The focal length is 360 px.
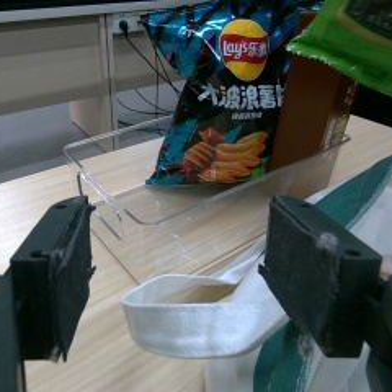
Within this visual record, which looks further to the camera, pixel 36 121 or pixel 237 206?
pixel 36 121

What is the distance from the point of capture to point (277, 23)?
0.35 m

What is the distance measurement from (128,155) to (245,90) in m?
0.15

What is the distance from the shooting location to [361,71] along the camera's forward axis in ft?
0.70

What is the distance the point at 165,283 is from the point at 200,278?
1.36 inches

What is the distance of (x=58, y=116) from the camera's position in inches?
85.75

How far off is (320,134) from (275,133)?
46 mm

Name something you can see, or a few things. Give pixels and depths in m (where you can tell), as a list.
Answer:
- clear tray [133, 203]
- brown box [314, 106]: 0.343 m

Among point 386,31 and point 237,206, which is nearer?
point 386,31

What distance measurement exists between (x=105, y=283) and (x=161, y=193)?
146mm

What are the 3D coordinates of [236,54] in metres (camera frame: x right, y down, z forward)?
(0.036, -0.130, 0.333)

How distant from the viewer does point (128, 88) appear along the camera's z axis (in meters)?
1.66

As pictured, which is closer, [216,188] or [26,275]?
[26,275]

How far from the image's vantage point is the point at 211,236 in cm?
31.7

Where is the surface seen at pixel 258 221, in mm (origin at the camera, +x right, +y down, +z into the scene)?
(61, 25, 361)

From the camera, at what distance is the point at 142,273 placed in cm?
29.4

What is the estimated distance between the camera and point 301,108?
0.35m

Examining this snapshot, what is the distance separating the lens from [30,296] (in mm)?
68
